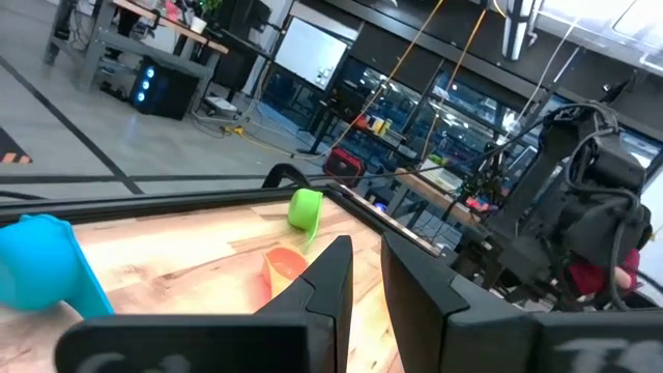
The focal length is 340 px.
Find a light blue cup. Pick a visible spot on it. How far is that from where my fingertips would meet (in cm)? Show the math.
Where the fingertips would meet: at (365, 248), depth ~ 11.0 cm
Light blue cup: at (47, 276), depth ~ 22.5 cm
Forward = object depth - fingertip depth = 22.5 - 11.0 = 11.5 cm
Right of the fingertips ~ -20.5 cm
Down from the fingertips ~ 3.9 cm
Straight-line distance = sqrt(forward**2 + right**2 + down**2) = sqrt(11.5**2 + (-20.5)**2 + 3.9**2) = 23.8 cm
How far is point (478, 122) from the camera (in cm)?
409.6
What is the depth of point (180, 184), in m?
2.353
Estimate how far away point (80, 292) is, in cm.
24.1
